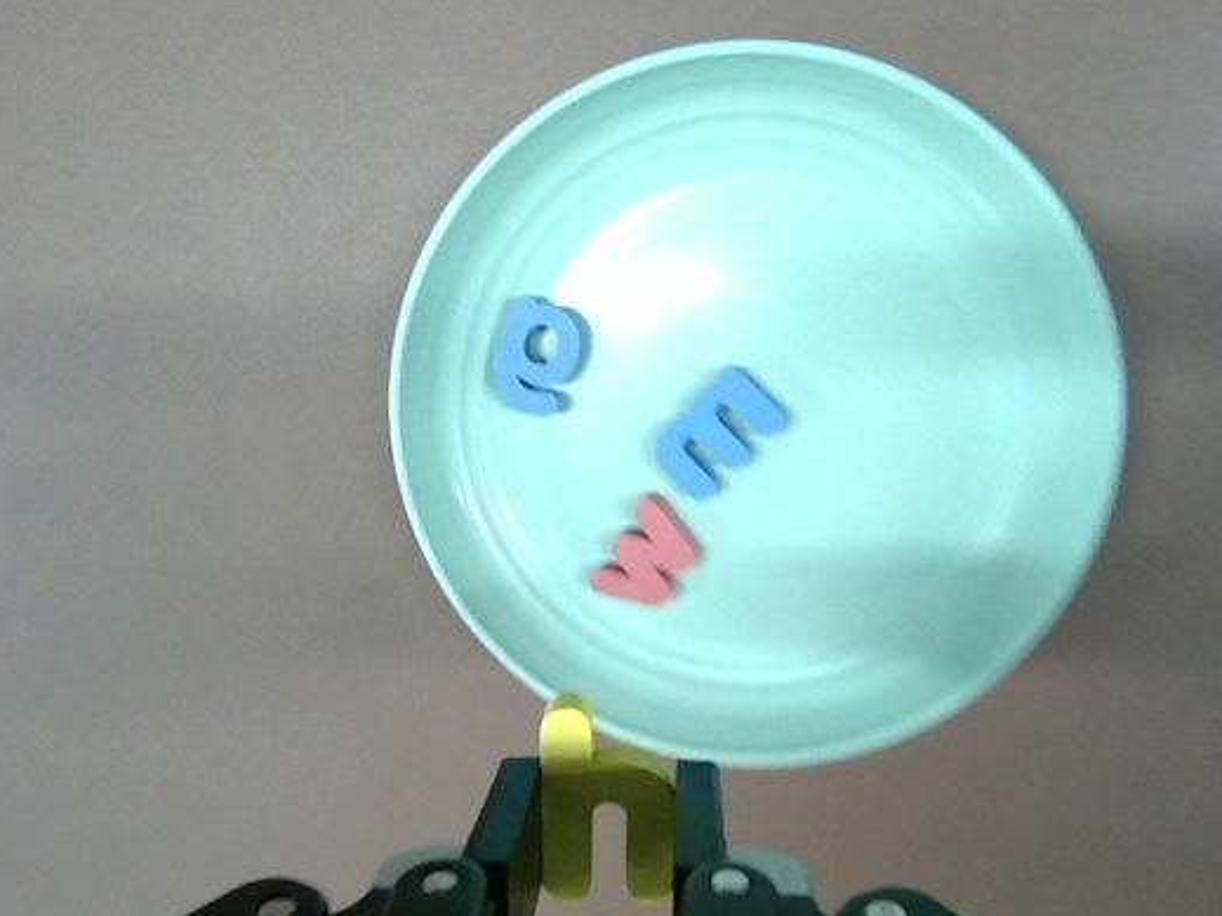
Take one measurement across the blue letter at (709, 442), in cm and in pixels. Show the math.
True size ≈ 3.7 cm
Edges: (674, 478), (762, 389)
Apparent size = √((762 - 674)² + (478 - 389)²) = 125 px
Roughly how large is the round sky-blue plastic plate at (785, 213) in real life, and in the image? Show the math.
True size ≈ 19.8 cm
Edges: (499, 145), (1016, 663)
Apparent size = √((1016 - 499)² + (663 - 145)²) = 732 px
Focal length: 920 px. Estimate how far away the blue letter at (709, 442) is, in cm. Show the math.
Distance from the camera = focal length × true size / apparent size = 920 × 3.7 / 125 = 27.2 cm
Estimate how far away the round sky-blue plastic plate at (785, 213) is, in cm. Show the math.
Distance from the camera = focal length × true size / apparent size = 920 × 19.8 / 732 = 24.9 cm
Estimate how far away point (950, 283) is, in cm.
24.7
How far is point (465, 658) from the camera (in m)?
0.310
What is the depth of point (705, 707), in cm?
28.4
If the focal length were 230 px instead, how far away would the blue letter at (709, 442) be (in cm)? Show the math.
Distance from the camera = focal length × true size / apparent size = 230 × 3.7 / 125 = 6.8 cm
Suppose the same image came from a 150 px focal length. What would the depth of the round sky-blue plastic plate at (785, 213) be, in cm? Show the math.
Distance from the camera = focal length × true size / apparent size = 150 × 19.8 / 732 = 4.1 cm
